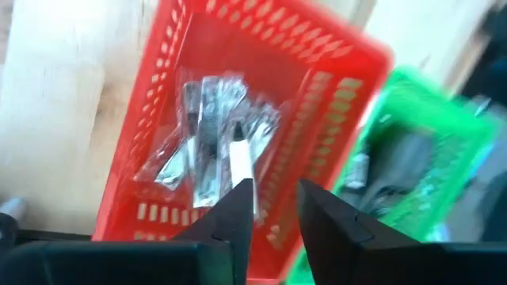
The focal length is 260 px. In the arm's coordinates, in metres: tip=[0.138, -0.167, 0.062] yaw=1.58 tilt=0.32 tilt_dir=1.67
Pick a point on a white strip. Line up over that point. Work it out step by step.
White strip: pixel (238, 162)
Where the gripper would land: (241, 146)
Error right in the image ≈ -0.003 m
Error up in the image ≈ -0.010 m
Image right, in the arm's axes = (cos(yaw), sin(yaw)) = (cos(1.58), sin(1.58)) = (-0.009, 1.000)
Image up, in the arm's axes = (-sin(yaw), cos(yaw)) = (-1.000, -0.009)
Move = error right * image right + error up * image up = -0.003 * (-0.009, 1.000) + (-0.010) * (-1.000, -0.009) = (0.010, -0.003) m
Goal = tip + move = (0.138, -0.167) + (0.010, -0.003) = (0.148, -0.170) m
Distance to move = sqrt(0.010^2 + (-0.003)^2) = 0.010 m
Lined up to begin with (within 0.02 m)? 0.010 < 0.02, so yes
